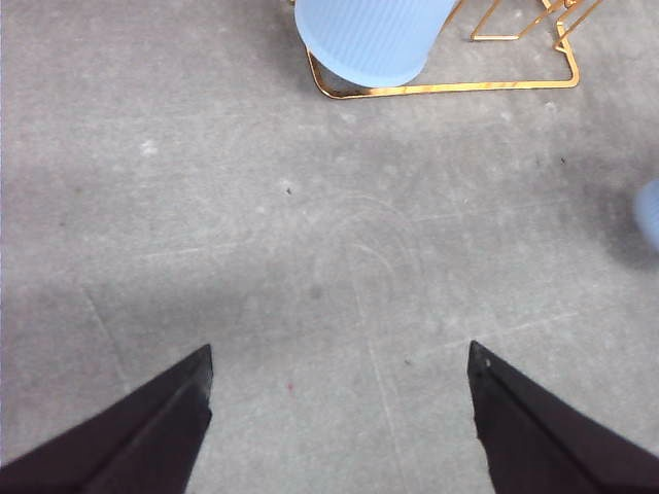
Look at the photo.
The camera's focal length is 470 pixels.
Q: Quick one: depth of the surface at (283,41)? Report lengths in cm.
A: 31.6
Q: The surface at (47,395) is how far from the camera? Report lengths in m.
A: 0.213
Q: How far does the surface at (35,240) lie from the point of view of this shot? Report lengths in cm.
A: 23.1
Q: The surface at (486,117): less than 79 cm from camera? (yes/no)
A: yes
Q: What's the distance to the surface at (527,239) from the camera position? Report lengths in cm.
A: 32.7
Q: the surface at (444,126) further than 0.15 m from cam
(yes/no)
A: yes
